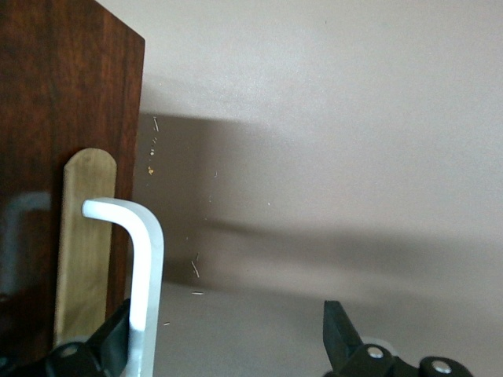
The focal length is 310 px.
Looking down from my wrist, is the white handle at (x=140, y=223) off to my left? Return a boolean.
true
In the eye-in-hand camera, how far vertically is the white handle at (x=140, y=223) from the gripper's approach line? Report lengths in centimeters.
up: 5.2
